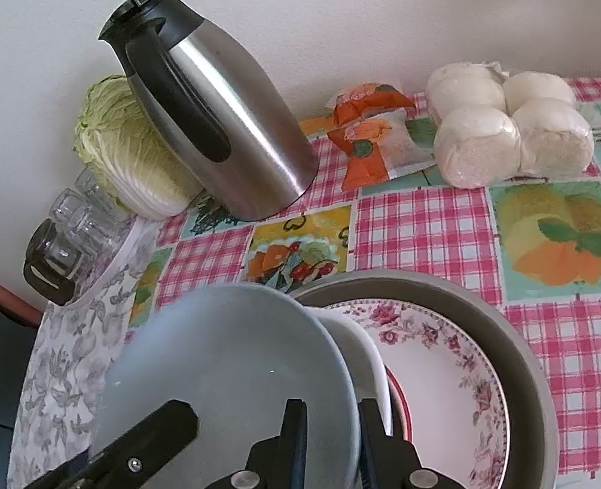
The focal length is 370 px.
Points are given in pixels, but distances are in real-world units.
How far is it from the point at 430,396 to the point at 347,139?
0.259 meters

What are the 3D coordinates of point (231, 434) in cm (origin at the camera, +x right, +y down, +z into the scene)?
(-3.0, 7.7, 13.6)

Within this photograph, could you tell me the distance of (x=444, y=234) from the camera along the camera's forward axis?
0.975 feet

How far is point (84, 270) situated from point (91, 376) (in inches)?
8.95

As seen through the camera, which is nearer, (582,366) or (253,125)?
(582,366)

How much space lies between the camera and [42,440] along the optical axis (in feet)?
1.338

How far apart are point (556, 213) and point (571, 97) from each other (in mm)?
119

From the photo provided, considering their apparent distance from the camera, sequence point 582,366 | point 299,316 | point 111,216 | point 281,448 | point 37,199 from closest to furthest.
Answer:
point 281,448 → point 299,316 → point 582,366 → point 111,216 → point 37,199

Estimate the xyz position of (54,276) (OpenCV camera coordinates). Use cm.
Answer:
(-41.6, 3.2, 51.9)

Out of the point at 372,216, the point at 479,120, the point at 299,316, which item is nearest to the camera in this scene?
the point at 299,316

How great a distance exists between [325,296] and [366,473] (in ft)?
0.583

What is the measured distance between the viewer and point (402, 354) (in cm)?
22.5

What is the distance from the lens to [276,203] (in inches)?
16.01

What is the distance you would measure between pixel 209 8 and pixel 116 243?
37.5 centimetres

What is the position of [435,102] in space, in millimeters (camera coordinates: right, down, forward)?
(125, -142, 319)

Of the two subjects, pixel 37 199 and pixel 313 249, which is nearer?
pixel 313 249

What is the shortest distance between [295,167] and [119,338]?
0.306 m

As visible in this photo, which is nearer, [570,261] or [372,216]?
[570,261]

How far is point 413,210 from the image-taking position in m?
0.326

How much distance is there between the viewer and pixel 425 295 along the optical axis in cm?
22.3

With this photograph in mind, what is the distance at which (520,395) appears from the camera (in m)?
0.156

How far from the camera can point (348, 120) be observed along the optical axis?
1.307 feet

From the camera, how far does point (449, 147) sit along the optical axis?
0.281 meters
